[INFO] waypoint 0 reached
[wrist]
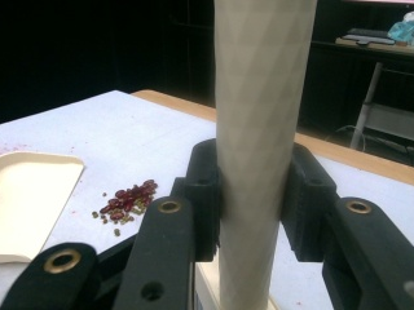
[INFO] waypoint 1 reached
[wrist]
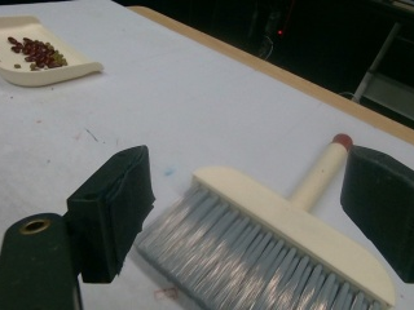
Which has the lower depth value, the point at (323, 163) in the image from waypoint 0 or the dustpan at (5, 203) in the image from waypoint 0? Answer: the dustpan at (5, 203) in the image from waypoint 0
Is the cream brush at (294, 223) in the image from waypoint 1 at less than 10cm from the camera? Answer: no
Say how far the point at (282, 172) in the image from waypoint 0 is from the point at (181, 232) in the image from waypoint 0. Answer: 3.6cm
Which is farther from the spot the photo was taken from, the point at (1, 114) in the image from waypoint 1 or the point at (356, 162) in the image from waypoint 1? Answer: the point at (1, 114) in the image from waypoint 1
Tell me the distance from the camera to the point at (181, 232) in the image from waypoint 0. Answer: 6.2cm
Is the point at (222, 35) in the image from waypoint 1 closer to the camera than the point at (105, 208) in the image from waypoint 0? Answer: no
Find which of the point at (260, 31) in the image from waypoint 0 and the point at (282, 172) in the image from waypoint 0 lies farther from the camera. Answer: the point at (282, 172) in the image from waypoint 0
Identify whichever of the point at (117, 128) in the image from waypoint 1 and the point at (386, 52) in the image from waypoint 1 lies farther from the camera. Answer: the point at (386, 52) in the image from waypoint 1
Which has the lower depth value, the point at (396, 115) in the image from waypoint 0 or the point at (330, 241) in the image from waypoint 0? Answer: the point at (330, 241) in the image from waypoint 0
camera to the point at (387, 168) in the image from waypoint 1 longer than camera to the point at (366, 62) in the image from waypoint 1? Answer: no
